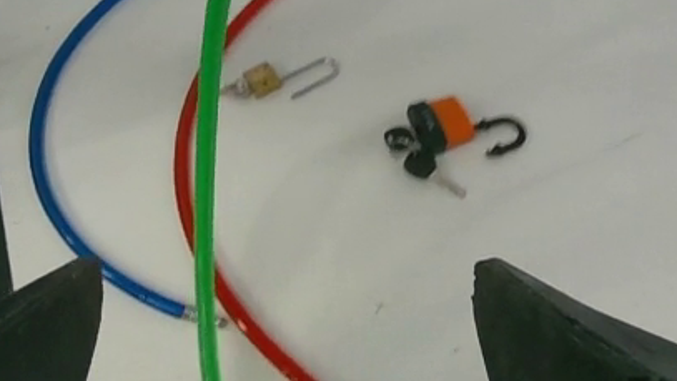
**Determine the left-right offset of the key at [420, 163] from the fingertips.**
103 mm right

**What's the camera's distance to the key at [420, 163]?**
520 mm

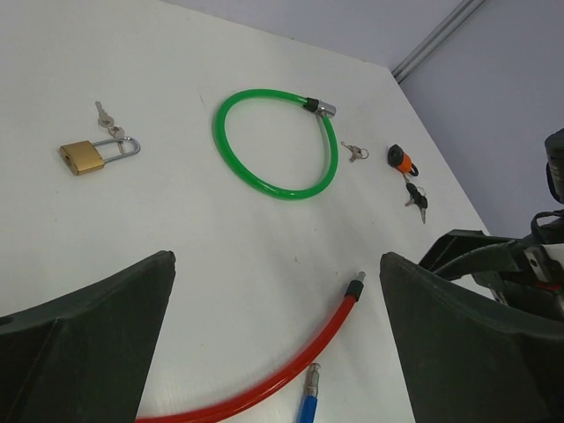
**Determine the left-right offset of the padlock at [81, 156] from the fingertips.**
183 mm left

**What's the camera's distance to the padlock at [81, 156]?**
313 mm

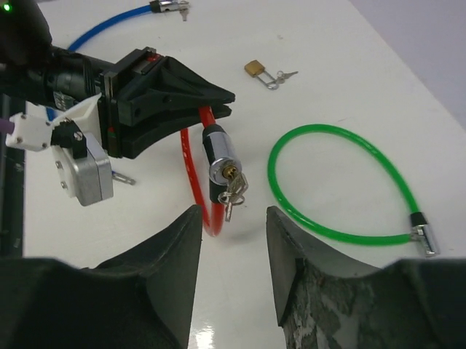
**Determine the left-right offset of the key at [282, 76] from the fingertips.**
85 mm right

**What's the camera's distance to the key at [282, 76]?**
527 mm

